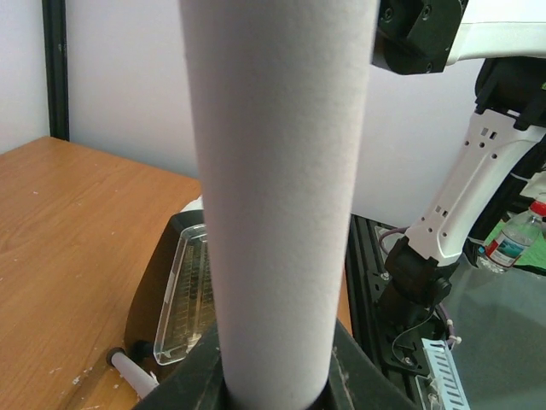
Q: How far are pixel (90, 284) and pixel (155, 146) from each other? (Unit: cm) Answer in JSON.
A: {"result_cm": 42.9}
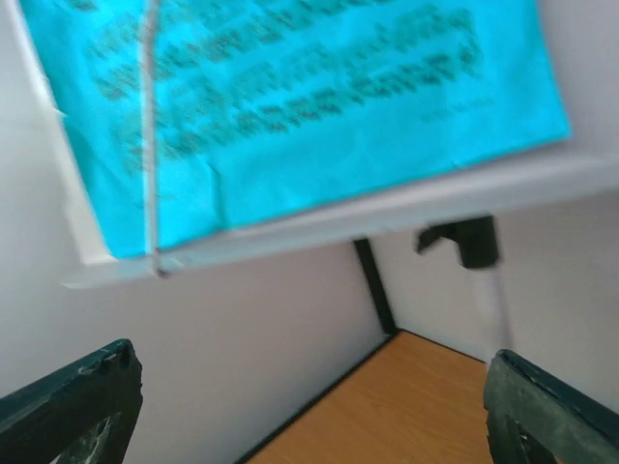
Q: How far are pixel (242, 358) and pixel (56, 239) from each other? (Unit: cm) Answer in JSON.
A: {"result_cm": 40.5}
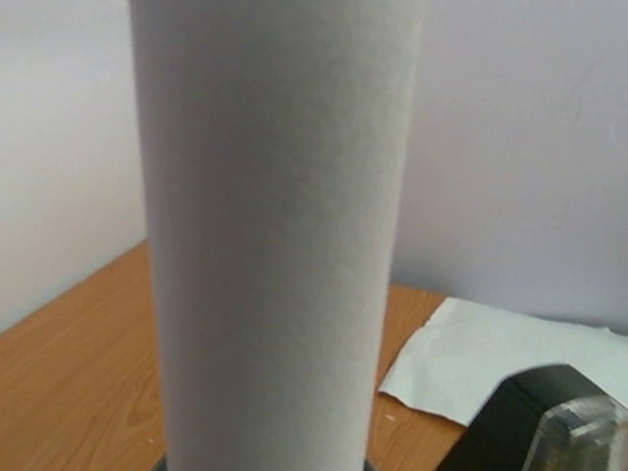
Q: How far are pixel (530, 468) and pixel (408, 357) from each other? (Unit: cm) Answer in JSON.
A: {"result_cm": 35.8}
